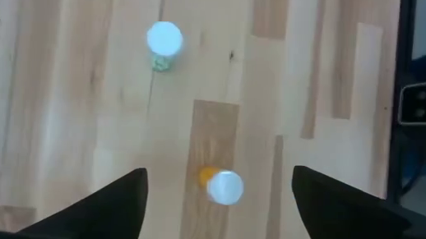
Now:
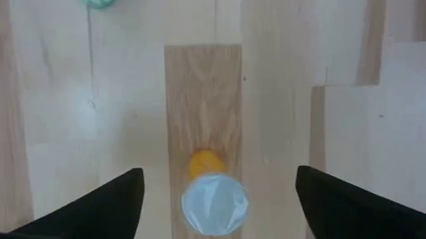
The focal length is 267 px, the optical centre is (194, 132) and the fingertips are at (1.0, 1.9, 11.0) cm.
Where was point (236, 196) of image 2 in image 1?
[240, 184]
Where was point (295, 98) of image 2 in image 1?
[266, 140]
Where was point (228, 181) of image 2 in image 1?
[236, 176]
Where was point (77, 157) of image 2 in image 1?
[127, 162]
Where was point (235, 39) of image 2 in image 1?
[236, 101]
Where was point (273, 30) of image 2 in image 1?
[257, 99]
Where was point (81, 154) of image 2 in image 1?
[130, 161]
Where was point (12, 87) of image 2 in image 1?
[95, 110]
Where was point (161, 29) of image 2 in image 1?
[194, 90]
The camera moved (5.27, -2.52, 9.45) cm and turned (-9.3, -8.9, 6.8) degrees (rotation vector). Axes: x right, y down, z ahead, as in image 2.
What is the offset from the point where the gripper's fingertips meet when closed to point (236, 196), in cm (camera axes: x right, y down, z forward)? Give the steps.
Match in image 1: (240, 184)
Lens distortion: small
Corrected for the turn = (240, 184) rotated by (9.3, 8.9, -6.8) degrees = (287, 133)
Parallax in y = 133 − 196 = -63 px
Pixels from centre = 133 − 132 = 1 px
Depth = (focal length × move down − pixels from centre × move ahead) ÷ parallax = (267 × (-2.52) − 1 × 9.45) ÷ (-63) = (-672.84 − 9.45) ÷ (-63) = -682.29 ÷ (-63) = 10.8 cm
Right of the camera = (x − centre x) × depth ÷ focal length = (236 − 194) × 10.8 ÷ 267 = 1.7 cm
Down from the camera = (y − centre y) × depth ÷ focal length = (196 − 132) × 10.8 ÷ 267 = 2.6 cm
From the fingertips = (right, down, depth) − fingertips = (1.7, 2.6, 10.8) − (1.0, 1.9, 11.0) = (0.7, 0.7, -0.2) cm
Would closing now pinch that exact spot? yes
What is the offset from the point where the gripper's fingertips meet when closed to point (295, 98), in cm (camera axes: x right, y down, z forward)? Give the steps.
Match in image 1: (266, 140)
Lens distortion: small
Corrected for the turn = (266, 140) rotated by (9.3, 8.9, -6.8) degrees = (312, 84)
Parallax in x = 312 − 295 = 17 px
Pixels from centre = 312 − 194 = 118 px
Depth = (focal length × move right − pixels from centre × move ahead) ÷ parallax = (267 × 5.27 − 118 × 9.45) ÷ 17 = (1407.09 − 1115.1) ÷ 17 = 291.99 ÷ 17 = 17.2 cm
Right of the camera = (x − centre x) × depth ÷ focal length = (295 − 194) × 17.2 ÷ 267 = 6.5 cm
Down from the camera = (y − centre y) × depth ÷ focal length = (98 − 132) × 17.2 ÷ 267 = -2.2 cm
From the fingertips = (right, down, depth) − fingertips = (6.5, -2.2, 17.2) − (1.0, 1.9, 11.0) = (5.5, -4.1, 6.2) cm
Would closing now pinch that exact spot? no
